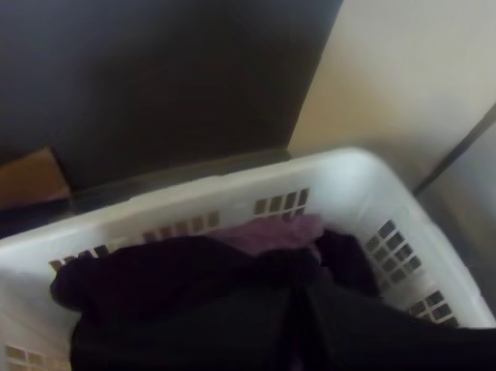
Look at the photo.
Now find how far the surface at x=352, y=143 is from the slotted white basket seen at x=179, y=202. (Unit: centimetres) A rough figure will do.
around 74 centimetres
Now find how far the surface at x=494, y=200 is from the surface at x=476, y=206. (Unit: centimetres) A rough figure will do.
around 5 centimetres
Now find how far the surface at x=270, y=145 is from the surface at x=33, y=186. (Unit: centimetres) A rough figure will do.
around 98 centimetres
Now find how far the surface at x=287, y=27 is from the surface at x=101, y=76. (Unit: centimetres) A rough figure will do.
around 56 centimetres
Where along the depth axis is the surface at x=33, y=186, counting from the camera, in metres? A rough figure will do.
around 0.99 metres
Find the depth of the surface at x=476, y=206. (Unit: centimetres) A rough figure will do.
around 57 centimetres
